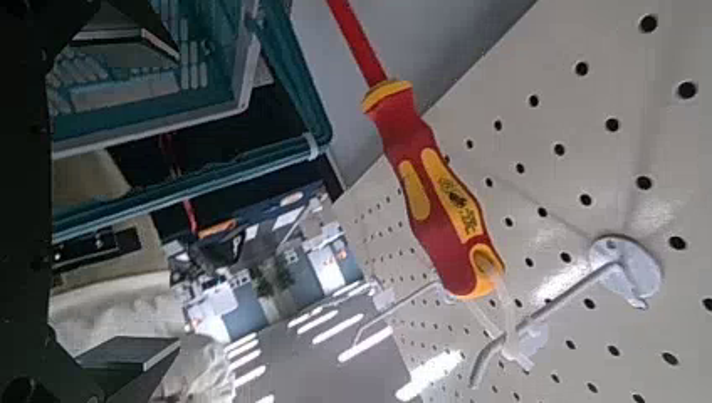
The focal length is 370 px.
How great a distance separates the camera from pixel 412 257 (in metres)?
0.38

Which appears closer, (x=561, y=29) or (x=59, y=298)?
(x=561, y=29)

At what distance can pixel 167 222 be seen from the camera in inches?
57.24

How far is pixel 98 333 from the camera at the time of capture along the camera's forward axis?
77.3cm

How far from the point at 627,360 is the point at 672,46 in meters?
0.16

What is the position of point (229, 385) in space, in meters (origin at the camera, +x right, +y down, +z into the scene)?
(-0.331, 0.463, 0.930)

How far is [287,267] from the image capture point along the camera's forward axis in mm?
3963

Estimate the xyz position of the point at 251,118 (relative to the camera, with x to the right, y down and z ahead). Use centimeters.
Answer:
(-38.2, -31.2, 129.6)

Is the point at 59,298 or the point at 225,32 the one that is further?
the point at 59,298

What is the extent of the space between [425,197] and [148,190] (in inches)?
5.74

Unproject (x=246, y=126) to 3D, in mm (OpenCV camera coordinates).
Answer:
(-397, -280, 1289)

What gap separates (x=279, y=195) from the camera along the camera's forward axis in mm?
1722

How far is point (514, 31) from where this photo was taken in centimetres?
18.7

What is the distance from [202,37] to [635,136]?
0.37 metres

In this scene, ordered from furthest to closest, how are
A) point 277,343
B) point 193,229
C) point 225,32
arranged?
point 277,343, point 193,229, point 225,32

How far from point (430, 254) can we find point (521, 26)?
127 mm

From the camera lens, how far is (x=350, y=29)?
0.537 feet

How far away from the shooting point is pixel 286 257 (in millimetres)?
4033

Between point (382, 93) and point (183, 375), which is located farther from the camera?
point (183, 375)

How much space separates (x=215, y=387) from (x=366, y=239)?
0.69 meters

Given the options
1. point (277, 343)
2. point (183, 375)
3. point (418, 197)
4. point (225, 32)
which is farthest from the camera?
point (277, 343)

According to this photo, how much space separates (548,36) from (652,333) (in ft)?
0.51

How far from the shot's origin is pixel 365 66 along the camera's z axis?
16.2cm
